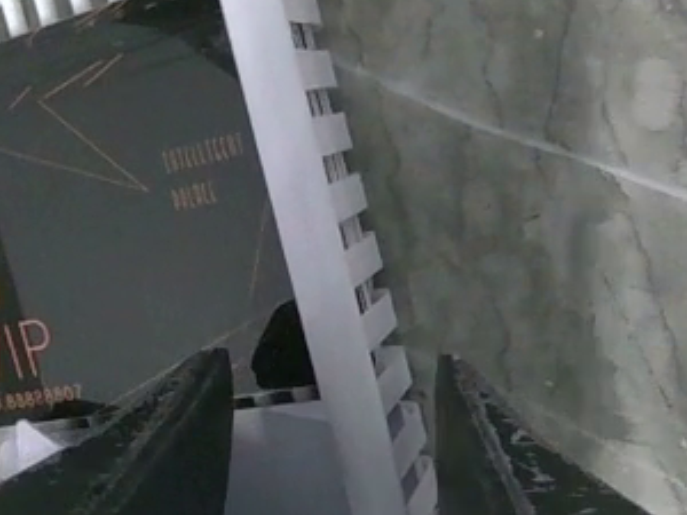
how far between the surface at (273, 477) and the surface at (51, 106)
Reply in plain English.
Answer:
As the crow flies, the surface at (273, 477) to the surface at (51, 106) is 71mm.
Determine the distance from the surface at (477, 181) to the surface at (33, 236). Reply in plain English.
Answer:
Between the surface at (477, 181) and the surface at (33, 236), the distance is 76mm.
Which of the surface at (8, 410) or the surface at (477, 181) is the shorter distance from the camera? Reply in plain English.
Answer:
In the comparison between the surface at (8, 410) and the surface at (477, 181), the closer to the camera is the surface at (477, 181).
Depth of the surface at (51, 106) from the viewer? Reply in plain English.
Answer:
The surface at (51, 106) lies at roughly 164mm from the camera.
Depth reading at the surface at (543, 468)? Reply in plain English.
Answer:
The surface at (543, 468) lies at roughly 98mm from the camera.
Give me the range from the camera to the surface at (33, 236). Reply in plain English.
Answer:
Seen from the camera, the surface at (33, 236) lies at a depth of 170mm.
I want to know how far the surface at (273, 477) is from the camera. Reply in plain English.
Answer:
The distance between the lens and the surface at (273, 477) is 156mm.
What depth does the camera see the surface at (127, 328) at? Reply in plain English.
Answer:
The surface at (127, 328) is at a depth of 167mm.
